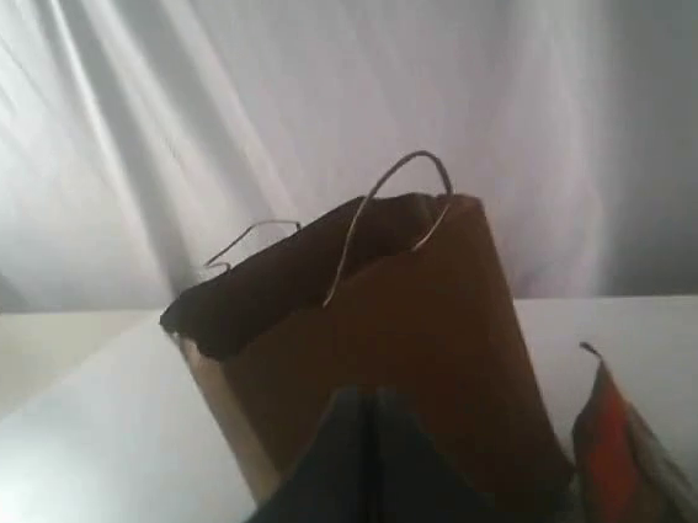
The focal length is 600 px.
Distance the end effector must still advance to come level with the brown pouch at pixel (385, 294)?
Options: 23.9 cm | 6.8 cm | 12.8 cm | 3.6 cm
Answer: 23.9 cm
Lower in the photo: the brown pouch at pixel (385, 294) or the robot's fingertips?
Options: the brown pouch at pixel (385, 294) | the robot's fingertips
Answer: the robot's fingertips
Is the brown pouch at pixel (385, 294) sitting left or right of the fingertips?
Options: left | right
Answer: right
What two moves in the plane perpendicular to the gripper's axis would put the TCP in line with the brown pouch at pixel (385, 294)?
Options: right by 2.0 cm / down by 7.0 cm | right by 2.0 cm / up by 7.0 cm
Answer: right by 2.0 cm / down by 7.0 cm
